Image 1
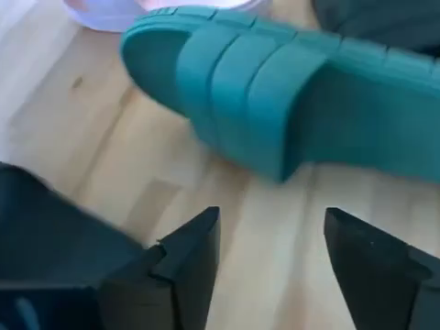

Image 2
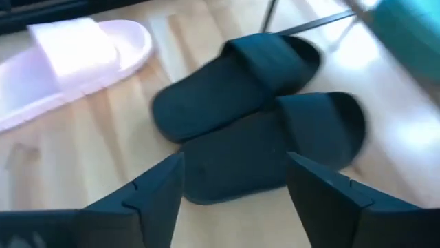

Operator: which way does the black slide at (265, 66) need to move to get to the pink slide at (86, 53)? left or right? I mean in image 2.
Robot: Left.
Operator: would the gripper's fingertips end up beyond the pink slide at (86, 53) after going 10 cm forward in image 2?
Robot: No.
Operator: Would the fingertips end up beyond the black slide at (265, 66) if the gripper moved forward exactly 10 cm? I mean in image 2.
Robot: No.
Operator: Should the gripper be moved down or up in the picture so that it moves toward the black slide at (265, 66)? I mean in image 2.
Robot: Up.
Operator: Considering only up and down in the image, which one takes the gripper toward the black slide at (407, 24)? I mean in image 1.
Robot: Up.
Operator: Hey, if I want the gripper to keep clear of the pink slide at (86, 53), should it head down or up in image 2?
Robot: Down.
